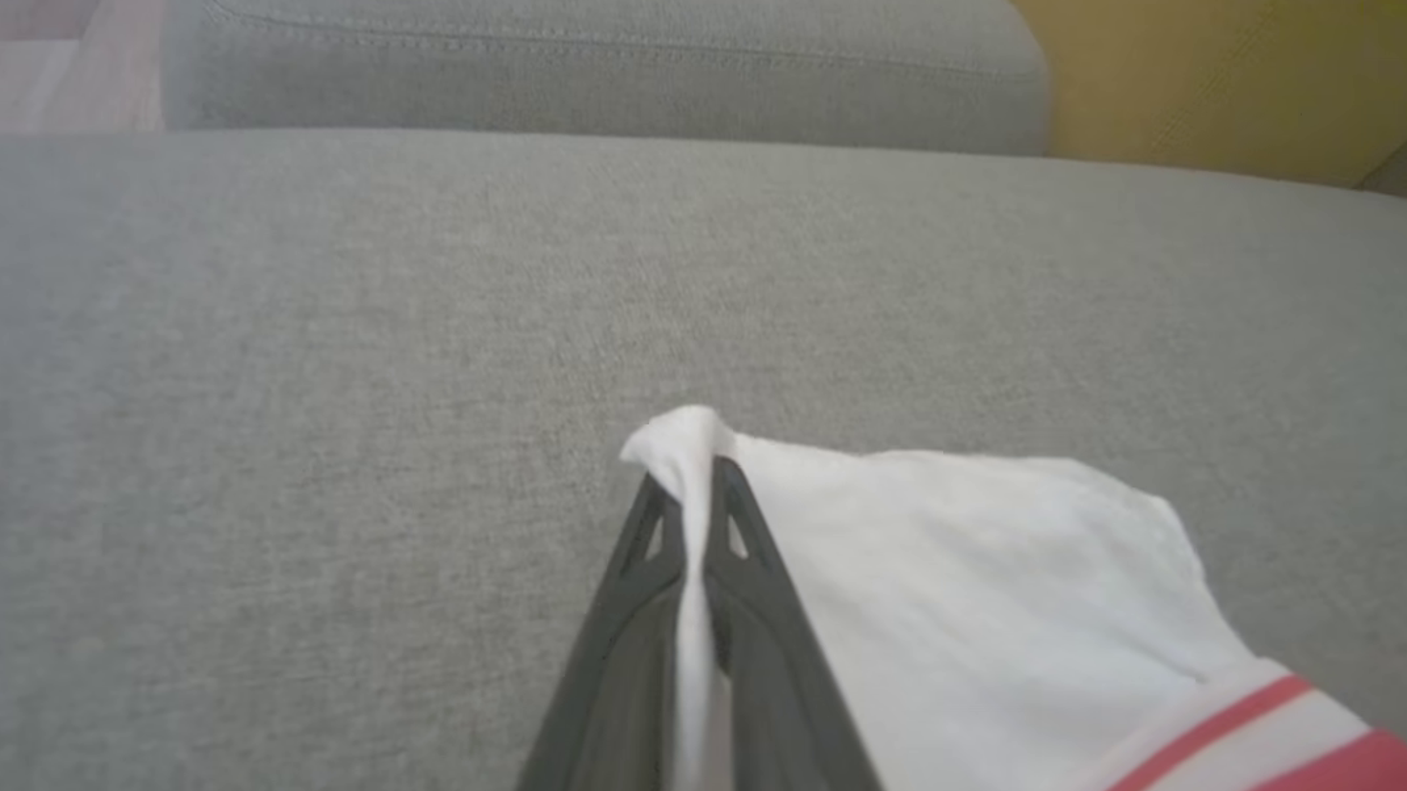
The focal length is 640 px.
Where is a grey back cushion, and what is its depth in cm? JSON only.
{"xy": [728, 29], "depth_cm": 34.6}
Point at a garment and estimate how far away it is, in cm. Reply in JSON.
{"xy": [1079, 723], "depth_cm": 10.6}
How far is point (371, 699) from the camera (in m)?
0.098
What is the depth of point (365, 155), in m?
0.182
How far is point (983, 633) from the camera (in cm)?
11.2
